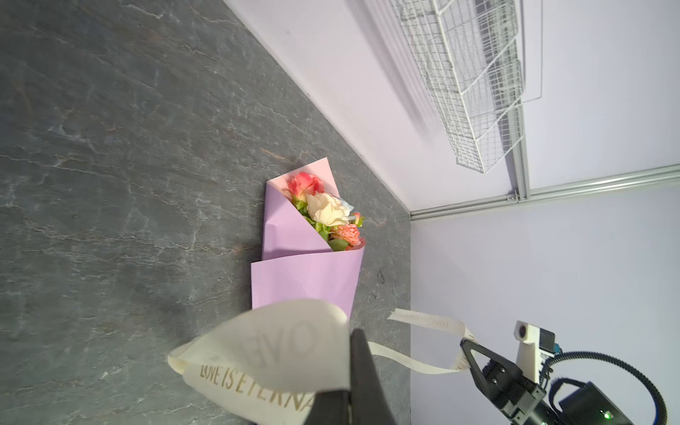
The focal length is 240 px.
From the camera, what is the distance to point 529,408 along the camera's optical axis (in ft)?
1.122

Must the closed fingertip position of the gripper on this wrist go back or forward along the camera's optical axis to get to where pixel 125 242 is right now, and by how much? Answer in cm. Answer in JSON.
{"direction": "forward", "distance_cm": 16.0}

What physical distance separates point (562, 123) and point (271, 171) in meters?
0.682

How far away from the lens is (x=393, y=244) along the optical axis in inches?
31.77

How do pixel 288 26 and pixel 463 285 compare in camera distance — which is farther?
pixel 463 285

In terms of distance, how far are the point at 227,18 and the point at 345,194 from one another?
1.291 feet

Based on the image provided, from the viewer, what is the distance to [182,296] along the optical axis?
0.949 feet

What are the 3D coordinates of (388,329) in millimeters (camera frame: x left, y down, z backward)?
(-127, 326, -690)

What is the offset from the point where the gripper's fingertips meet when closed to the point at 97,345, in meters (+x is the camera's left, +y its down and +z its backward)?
(0.235, 0.071, -0.133)

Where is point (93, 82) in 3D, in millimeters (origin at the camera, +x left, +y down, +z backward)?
(268, -126, -254)

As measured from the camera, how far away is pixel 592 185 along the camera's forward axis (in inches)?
29.18

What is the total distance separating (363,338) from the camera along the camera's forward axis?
88mm

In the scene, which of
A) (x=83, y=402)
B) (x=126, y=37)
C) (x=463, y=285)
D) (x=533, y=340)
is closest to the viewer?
(x=83, y=402)

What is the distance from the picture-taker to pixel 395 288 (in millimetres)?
766

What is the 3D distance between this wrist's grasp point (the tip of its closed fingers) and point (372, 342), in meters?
0.576

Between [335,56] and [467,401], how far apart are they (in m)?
0.964

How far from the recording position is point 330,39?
0.472 metres

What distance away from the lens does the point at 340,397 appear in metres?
0.064

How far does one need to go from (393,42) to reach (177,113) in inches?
15.72

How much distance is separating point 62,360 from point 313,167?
1.376 ft

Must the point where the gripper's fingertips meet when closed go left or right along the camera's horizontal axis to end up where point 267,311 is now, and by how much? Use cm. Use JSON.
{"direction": "left", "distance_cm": 2.8}

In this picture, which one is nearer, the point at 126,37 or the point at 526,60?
the point at 126,37

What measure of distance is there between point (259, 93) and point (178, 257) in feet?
0.964

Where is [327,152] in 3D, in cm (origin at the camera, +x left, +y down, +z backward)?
(4.1, -12.8, -58.1)

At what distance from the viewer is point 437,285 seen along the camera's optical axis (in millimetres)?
900

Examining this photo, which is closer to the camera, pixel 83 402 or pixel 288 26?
pixel 83 402

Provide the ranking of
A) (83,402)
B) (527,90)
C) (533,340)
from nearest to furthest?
(83,402) → (533,340) → (527,90)
